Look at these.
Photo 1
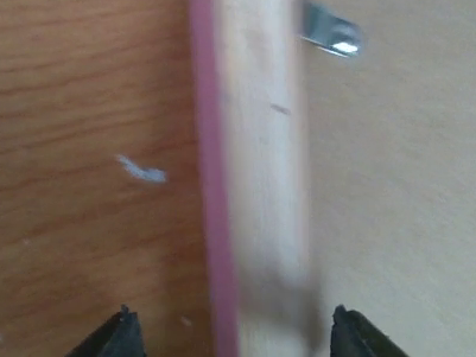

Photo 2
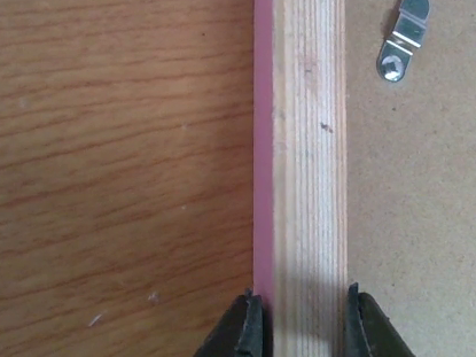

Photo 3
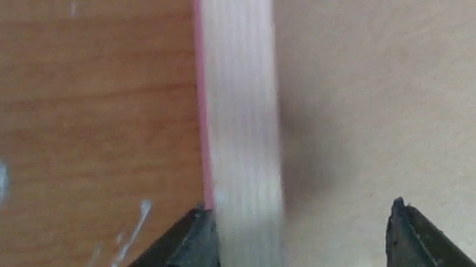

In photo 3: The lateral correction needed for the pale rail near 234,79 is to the left.
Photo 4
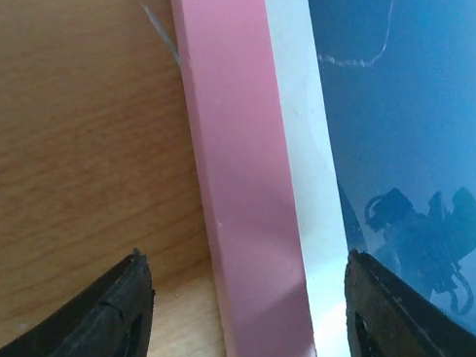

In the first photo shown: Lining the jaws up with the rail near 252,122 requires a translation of 0.3 cm to the right and 4.0 cm up.
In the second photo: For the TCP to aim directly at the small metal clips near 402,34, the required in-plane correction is 2.4 cm to the right and 5.4 cm up.
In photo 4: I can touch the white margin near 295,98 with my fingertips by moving 1.4 cm to the right, 3.4 cm up and 3.7 cm forward.
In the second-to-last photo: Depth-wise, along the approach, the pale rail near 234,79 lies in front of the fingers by 1.7 cm.
